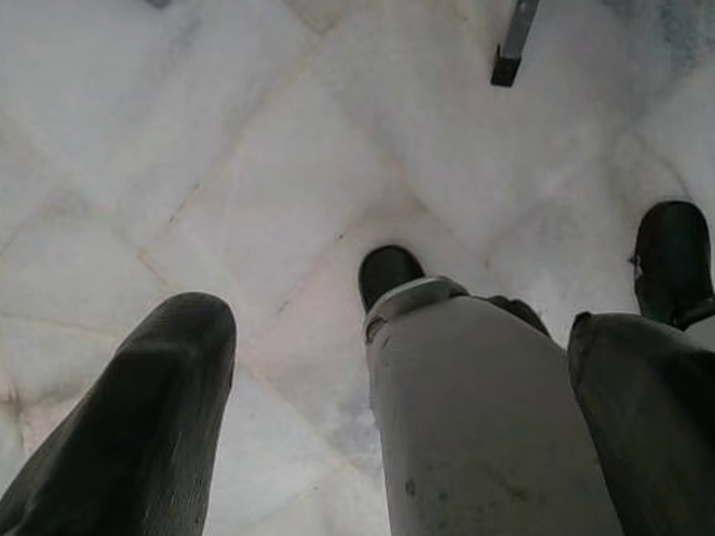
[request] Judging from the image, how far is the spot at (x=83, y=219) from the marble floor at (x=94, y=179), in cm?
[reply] approximately 4.4 cm
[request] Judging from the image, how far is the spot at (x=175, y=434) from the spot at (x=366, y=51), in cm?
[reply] approximately 59.1 cm
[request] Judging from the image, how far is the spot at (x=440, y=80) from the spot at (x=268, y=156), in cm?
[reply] approximately 19.1 cm
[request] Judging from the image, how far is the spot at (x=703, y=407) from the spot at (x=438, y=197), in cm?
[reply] approximately 56.3 cm
